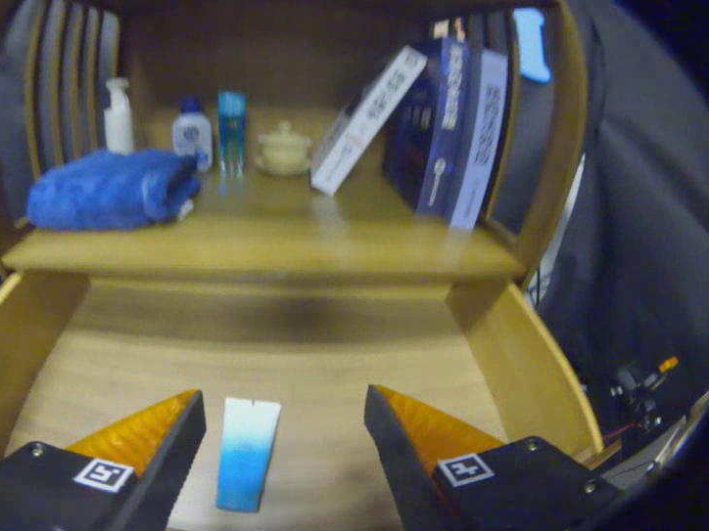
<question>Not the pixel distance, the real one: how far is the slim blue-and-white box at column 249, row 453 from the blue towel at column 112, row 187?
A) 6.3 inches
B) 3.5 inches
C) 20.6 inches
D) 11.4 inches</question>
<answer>D</answer>
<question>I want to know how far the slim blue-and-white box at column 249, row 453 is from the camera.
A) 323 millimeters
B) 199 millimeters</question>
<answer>B</answer>
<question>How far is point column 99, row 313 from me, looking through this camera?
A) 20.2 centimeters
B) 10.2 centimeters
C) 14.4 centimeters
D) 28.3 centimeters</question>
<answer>D</answer>
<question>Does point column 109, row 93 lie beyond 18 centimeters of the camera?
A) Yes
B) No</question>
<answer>A</answer>
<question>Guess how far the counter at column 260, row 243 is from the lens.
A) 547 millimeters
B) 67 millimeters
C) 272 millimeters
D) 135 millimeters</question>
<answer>C</answer>
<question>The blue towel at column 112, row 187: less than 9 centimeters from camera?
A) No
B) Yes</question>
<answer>A</answer>
